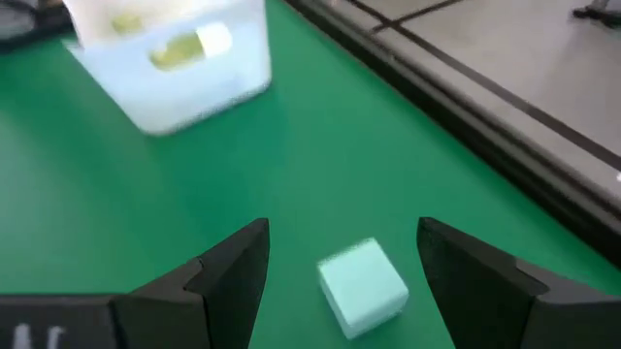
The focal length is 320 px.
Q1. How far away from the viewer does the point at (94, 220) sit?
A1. About 21.3 centimetres.

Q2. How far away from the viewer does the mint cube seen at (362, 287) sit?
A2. About 13.9 centimetres.

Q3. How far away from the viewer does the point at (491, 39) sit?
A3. About 179.3 centimetres.

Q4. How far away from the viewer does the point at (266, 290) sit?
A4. About 17.3 centimetres.

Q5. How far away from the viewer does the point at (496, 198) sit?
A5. About 19.4 centimetres.

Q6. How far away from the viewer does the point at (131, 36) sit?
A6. About 19.3 centimetres.

